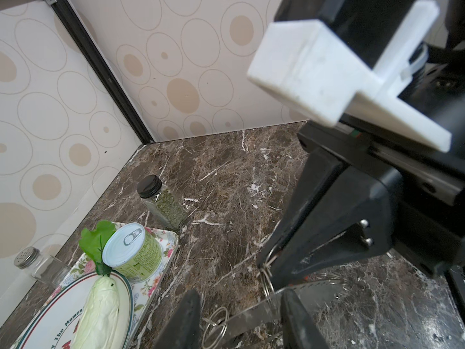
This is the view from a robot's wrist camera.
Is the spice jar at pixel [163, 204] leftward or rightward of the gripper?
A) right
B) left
B)
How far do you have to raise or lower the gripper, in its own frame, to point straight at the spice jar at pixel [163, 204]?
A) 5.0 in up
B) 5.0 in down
B)
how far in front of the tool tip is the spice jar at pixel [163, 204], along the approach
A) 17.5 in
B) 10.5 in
B)
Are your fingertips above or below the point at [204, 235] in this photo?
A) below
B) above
A)
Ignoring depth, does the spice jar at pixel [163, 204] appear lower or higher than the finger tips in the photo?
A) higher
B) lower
A)
